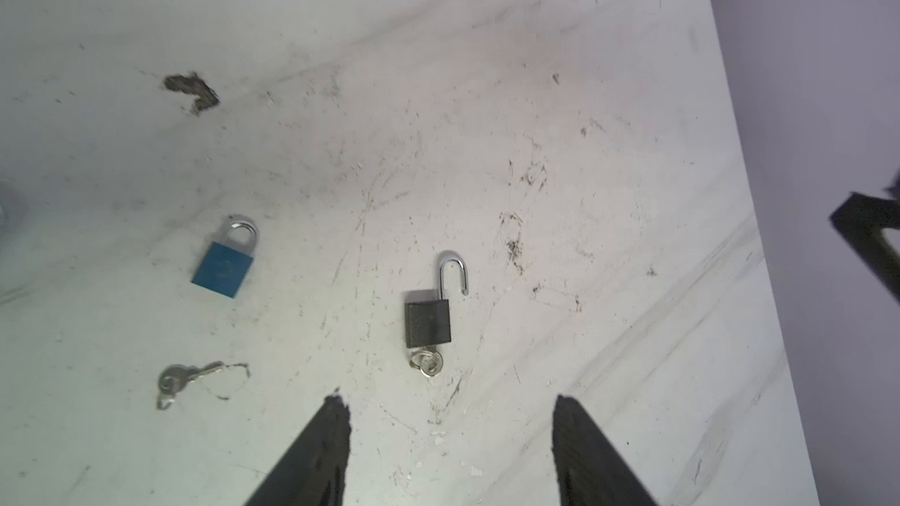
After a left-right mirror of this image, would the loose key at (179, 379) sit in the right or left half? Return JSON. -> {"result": "right"}
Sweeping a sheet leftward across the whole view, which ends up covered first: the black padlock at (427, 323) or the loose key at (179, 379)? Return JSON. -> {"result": "the black padlock"}
